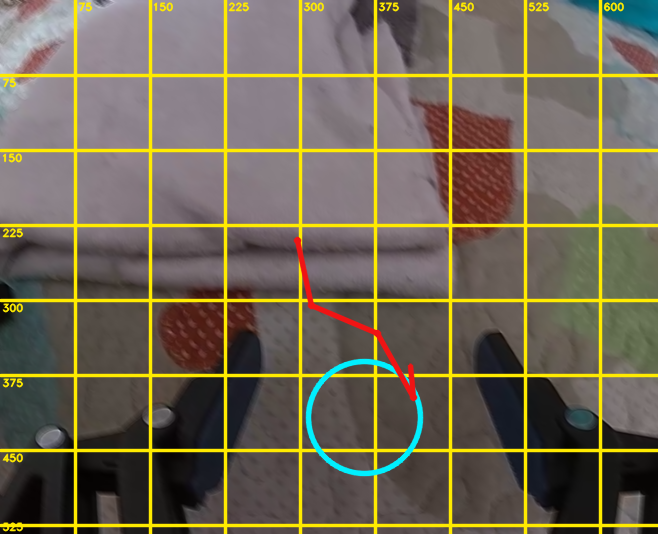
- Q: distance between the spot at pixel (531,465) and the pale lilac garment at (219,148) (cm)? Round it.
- approx. 14 cm
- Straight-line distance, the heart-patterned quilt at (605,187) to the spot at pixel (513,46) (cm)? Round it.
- approx. 13 cm
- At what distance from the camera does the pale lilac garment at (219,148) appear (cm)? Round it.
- approx. 14 cm
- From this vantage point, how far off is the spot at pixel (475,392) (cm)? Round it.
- approx. 13 cm
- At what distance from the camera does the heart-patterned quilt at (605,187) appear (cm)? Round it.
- approx. 17 cm
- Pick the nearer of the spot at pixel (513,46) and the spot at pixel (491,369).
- the spot at pixel (491,369)
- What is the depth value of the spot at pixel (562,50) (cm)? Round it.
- approx. 24 cm
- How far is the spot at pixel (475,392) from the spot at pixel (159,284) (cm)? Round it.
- approx. 12 cm
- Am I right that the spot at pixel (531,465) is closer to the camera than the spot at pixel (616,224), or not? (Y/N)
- Y
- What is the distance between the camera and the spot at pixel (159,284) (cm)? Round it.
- approx. 14 cm
